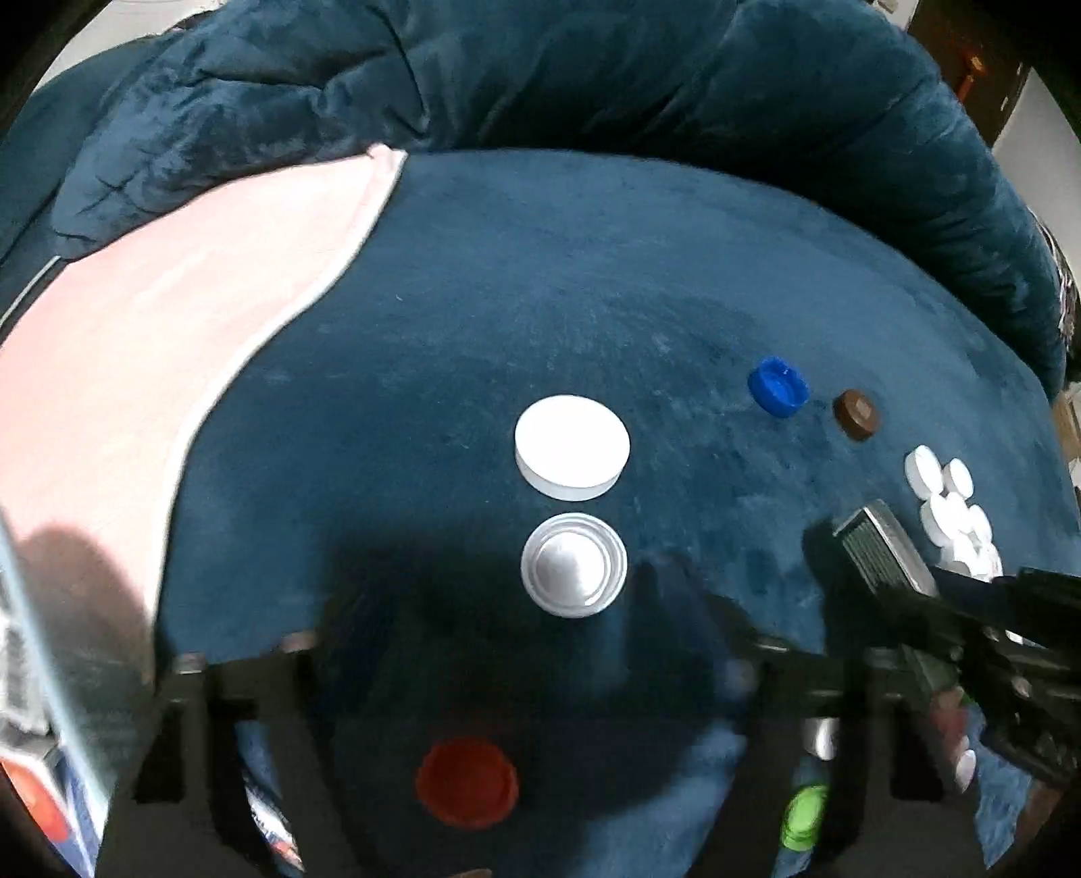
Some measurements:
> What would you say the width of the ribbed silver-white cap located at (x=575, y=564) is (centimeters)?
3.3 centimeters
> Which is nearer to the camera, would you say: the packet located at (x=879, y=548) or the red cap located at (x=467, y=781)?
the red cap
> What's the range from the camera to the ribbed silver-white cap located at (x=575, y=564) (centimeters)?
12.3 centimeters
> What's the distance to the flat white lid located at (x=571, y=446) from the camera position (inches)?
5.3 inches
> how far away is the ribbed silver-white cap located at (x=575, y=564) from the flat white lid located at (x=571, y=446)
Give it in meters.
0.037 meters
